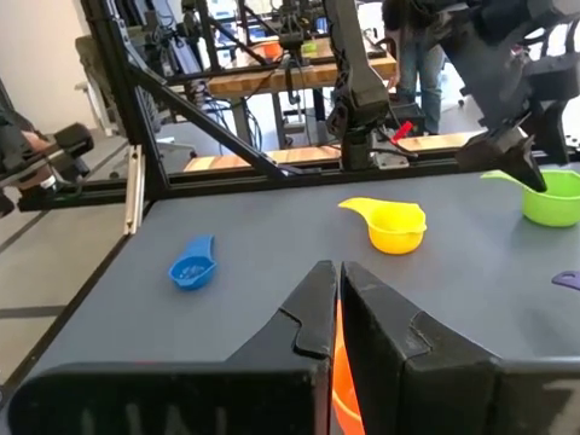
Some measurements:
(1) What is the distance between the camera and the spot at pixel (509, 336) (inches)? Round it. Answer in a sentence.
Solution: From the viewpoint of this photo, the spot at pixel (509, 336) is 14 in away.
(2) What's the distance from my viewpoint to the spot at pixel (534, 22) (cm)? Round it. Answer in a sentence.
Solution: The camera is separated from the spot at pixel (534, 22) by 35 cm.
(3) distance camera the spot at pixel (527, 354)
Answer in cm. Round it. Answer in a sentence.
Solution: The spot at pixel (527, 354) lies at roughly 33 cm from the camera.
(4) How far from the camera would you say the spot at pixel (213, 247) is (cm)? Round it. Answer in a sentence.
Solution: The range from the camera to the spot at pixel (213, 247) is 57 cm.
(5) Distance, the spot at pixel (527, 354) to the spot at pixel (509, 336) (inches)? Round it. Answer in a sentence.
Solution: Going straight from the spot at pixel (527, 354) to the spot at pixel (509, 336) covers 1 in.
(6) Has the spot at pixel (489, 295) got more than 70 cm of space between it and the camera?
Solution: Nope.
